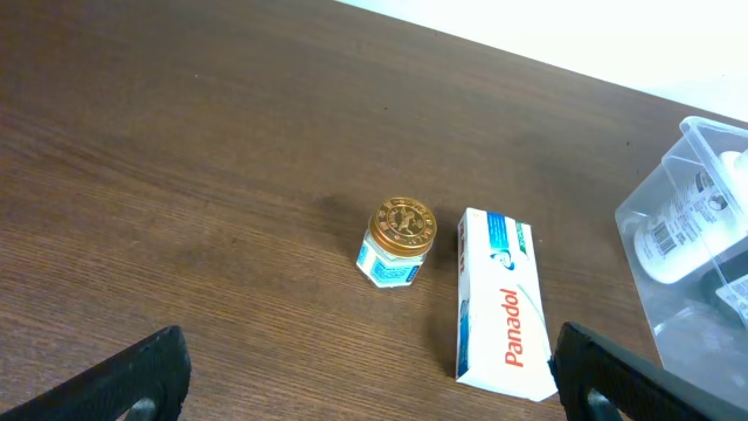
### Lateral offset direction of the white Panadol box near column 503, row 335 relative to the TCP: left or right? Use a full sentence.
With the gripper as reference, the white Panadol box sits to the right.

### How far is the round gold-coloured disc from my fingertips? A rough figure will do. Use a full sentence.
The gap from the gripper tips to the round gold-coloured disc is around 134 mm.

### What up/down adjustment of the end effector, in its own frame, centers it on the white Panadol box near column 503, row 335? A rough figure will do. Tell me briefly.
It's 87 mm down in the gripper's frame.

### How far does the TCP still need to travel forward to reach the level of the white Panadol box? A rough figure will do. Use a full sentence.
Along the gripper's pointing direction, the white Panadol box lies ahead of the fingertips by 93 mm.

